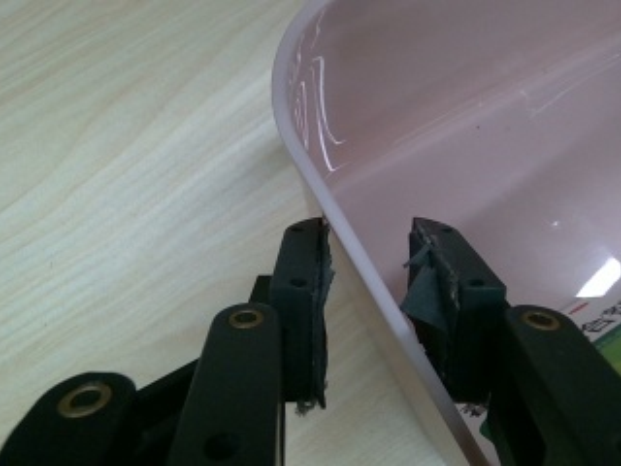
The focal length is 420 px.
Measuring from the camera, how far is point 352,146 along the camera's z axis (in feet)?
0.646

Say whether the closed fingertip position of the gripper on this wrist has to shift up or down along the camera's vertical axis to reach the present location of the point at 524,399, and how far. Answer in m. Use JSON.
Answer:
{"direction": "down", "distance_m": 0.018}

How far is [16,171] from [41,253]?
0.043 metres

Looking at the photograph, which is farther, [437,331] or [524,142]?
[524,142]

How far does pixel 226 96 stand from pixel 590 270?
198 millimetres

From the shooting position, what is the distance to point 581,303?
190 millimetres

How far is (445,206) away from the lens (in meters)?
0.201

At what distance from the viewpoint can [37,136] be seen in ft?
0.699

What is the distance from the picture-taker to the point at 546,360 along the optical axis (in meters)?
0.061

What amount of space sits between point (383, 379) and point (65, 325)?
0.488ft

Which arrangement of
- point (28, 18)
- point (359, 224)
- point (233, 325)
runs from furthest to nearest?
1. point (28, 18)
2. point (359, 224)
3. point (233, 325)

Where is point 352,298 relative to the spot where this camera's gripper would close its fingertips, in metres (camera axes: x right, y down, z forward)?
(0.004, 0.023, 0.084)

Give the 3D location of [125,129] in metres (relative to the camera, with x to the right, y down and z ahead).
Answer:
(-0.091, -0.051, 0.212)

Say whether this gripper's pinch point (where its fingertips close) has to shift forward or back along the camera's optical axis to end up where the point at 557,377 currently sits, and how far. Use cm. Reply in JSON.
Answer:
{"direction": "back", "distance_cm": 5.5}

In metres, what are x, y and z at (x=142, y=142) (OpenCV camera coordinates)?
(-0.082, -0.044, 0.211)

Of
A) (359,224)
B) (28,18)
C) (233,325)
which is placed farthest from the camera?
(28,18)

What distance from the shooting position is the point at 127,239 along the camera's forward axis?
204mm

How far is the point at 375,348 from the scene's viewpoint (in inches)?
7.60

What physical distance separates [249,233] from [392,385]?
97 mm

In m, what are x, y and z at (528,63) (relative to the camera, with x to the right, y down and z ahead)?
(0.111, -0.086, 0.207)

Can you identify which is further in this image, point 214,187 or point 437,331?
point 214,187

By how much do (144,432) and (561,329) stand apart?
69mm

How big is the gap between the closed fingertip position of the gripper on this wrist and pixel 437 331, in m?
0.033

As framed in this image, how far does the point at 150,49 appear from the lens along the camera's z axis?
0.218 m

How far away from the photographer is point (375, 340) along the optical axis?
0.635 feet

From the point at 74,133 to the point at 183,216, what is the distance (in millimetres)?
70

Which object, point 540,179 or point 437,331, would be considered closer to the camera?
point 437,331
